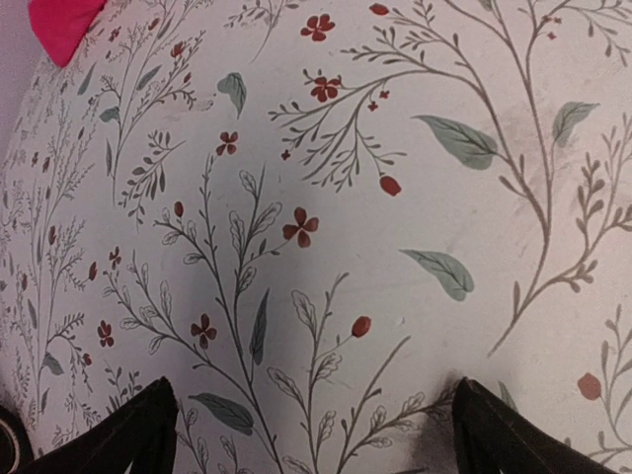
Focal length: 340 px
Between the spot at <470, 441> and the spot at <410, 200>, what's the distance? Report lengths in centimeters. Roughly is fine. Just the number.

8

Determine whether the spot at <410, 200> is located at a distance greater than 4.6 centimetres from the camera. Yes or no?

Yes

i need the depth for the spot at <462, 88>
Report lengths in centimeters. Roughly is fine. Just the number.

11

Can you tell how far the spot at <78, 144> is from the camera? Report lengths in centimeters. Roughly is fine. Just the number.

20

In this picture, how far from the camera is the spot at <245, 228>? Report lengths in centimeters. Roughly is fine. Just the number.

13

